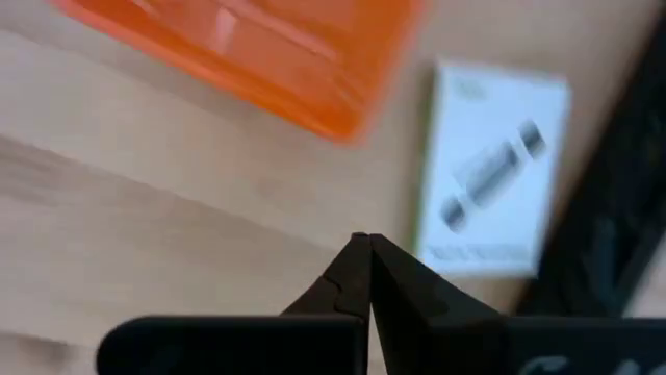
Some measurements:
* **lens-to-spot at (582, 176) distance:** 9.0in
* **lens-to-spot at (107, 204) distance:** 6.6in
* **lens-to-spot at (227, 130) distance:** 6.9in
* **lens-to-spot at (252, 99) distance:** 6.9in
